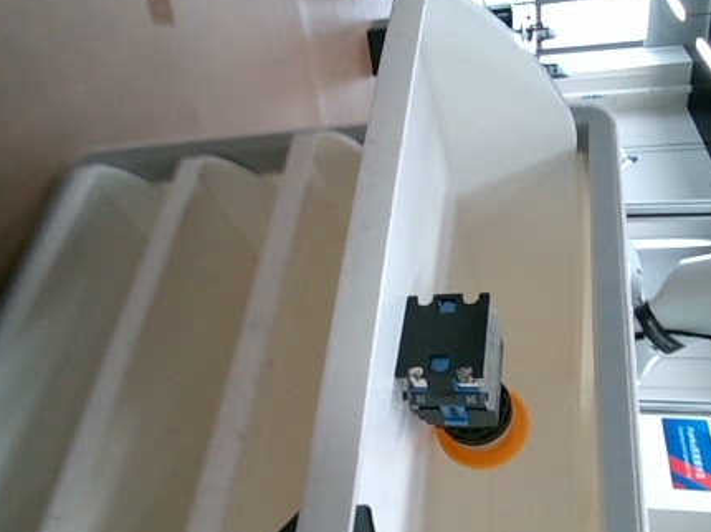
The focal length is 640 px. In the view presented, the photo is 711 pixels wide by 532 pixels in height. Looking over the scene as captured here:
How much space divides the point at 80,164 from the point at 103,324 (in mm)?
93

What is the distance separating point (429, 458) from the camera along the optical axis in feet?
0.810

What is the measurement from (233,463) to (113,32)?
304 mm

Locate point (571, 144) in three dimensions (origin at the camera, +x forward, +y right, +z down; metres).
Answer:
(0.280, 0.094, -0.053)

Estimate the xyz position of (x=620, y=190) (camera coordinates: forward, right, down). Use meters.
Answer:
(0.255, 0.106, -0.030)

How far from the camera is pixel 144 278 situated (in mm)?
290

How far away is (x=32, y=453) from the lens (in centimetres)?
29.7

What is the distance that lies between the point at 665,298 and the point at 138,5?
1.749 feet

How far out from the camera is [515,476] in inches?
9.49

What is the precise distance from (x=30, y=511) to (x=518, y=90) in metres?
0.286

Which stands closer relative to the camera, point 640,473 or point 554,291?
point 640,473

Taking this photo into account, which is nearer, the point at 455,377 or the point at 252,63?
the point at 455,377

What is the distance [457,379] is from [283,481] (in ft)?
0.252

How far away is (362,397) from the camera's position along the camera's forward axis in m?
0.148

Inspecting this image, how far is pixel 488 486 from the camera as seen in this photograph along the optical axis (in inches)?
9.51

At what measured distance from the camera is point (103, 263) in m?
0.343

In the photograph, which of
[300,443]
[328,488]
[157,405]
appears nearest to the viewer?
[328,488]

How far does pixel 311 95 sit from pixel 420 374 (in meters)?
0.576

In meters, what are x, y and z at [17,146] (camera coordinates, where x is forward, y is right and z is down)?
(0.330, -0.171, -0.060)

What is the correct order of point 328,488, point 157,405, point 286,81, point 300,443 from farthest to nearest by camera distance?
point 286,81 → point 157,405 → point 300,443 → point 328,488

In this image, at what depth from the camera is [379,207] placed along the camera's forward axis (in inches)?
6.95

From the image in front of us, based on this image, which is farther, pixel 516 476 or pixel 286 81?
pixel 286 81

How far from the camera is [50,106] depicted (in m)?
0.353
